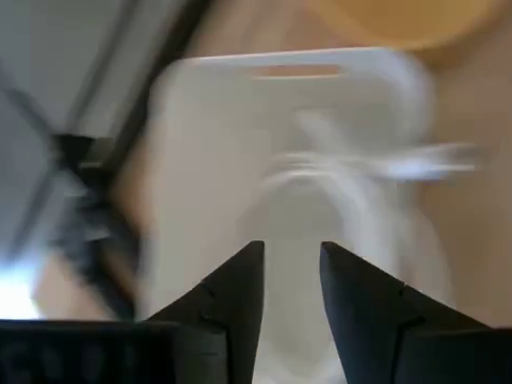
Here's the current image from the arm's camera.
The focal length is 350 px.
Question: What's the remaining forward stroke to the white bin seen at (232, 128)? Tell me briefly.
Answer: 12.4 centimetres.

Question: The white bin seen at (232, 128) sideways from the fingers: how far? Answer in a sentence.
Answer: I'd say 2.5 centimetres left.

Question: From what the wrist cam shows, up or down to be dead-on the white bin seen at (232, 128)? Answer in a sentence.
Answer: Go up.

